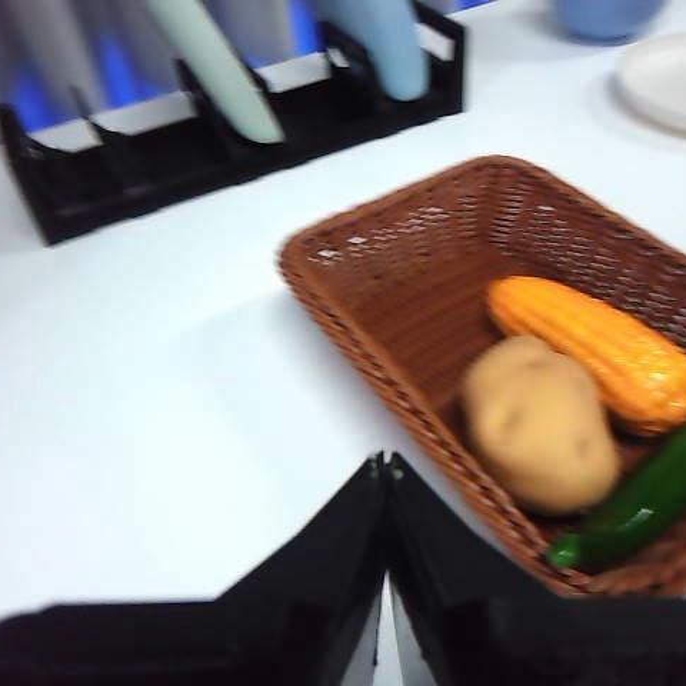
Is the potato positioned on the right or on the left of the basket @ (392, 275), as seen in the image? Right
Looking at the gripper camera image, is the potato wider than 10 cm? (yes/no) No
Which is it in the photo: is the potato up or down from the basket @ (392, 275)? Down
